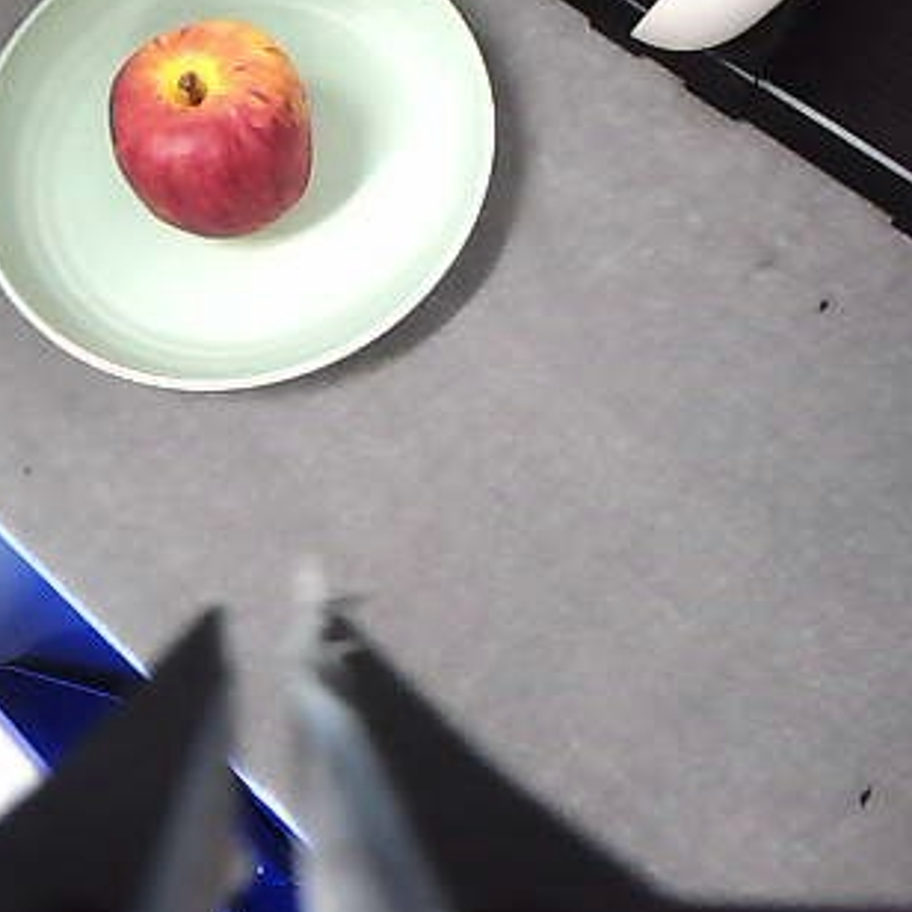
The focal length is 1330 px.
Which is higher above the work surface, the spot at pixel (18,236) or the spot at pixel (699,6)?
It's the spot at pixel (699,6).

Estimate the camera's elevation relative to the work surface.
It's 0.459 m up.

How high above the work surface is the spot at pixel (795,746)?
Its height is 0.000 m.

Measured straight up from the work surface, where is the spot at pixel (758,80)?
It's 0.023 m up.

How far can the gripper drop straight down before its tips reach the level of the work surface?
The tips are 0.326 m up.

